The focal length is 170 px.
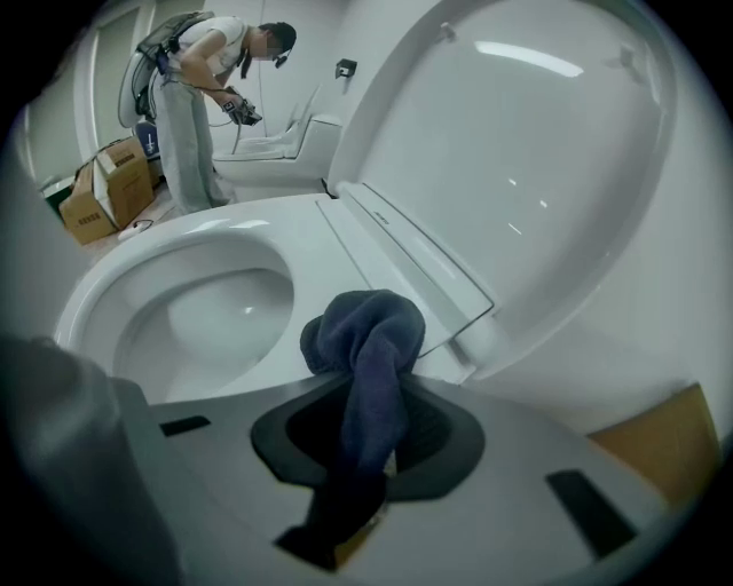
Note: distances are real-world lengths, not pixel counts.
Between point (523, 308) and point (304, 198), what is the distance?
365 mm

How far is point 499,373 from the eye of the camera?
0.109 m

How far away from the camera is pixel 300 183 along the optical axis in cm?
85.6

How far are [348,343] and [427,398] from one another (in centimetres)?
5.8

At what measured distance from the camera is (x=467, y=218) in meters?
0.170

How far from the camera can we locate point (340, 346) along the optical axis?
0.108 metres

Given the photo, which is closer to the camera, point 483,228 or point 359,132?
point 483,228

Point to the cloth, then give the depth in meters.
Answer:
(368, 342), 0.101 meters

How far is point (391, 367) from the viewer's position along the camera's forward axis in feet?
0.311

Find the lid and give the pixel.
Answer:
(538,172)

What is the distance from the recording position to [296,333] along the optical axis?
0.487 feet

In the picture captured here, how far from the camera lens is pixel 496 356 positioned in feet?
0.456

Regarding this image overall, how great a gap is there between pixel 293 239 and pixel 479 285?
0.240m

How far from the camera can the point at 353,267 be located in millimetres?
206

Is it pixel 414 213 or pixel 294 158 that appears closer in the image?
pixel 414 213

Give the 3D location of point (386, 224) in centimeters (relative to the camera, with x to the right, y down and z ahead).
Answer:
(1.7, -8.6, 21.8)

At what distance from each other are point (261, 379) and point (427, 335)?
0.510 feet

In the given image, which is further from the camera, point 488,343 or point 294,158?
point 294,158

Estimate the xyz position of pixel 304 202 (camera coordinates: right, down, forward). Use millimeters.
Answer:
(-127, -160, 281)
